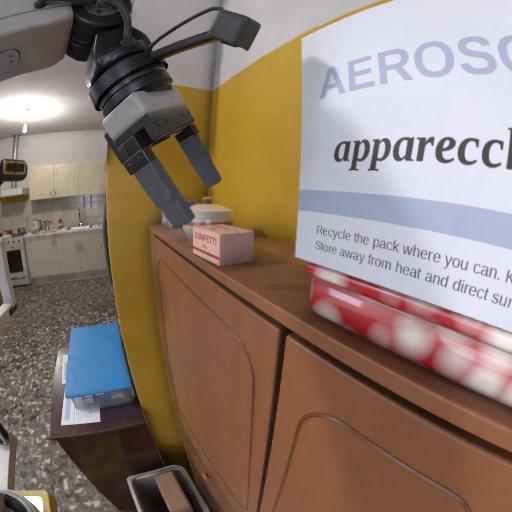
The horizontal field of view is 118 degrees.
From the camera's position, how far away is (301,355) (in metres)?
0.158

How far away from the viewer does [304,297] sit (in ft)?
0.620

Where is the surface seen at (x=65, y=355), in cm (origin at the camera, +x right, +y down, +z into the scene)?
(-86.5, 45.2, 83.4)

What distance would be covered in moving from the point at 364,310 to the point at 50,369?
8.439ft

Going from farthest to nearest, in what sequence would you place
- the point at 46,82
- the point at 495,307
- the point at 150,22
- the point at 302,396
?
the point at 46,82 > the point at 150,22 > the point at 302,396 > the point at 495,307

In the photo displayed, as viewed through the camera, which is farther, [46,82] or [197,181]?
[46,82]

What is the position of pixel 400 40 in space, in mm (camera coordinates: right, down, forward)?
(74, -110, 77)

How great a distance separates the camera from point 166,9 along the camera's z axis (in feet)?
1.395

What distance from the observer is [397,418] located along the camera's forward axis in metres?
0.096

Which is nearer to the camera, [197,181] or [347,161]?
[347,161]

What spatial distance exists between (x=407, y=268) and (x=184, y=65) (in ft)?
2.362

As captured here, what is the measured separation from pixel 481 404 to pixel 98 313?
134.71 inches

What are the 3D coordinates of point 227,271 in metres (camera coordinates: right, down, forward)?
(-0.028, 0.015, 0.246)

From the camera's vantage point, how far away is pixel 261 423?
0.215 meters

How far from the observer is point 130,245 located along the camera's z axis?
0.571 m

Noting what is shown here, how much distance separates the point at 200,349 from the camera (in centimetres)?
34.0

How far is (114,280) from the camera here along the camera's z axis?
1.847 feet

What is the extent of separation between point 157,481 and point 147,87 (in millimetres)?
1002

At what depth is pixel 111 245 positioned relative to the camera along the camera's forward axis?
54.2cm

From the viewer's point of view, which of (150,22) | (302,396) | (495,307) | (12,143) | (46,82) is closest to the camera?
(495,307)

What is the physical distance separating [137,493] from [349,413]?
986mm

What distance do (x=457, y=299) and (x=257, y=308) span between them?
0.157 metres

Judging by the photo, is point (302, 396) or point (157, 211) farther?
point (157, 211)
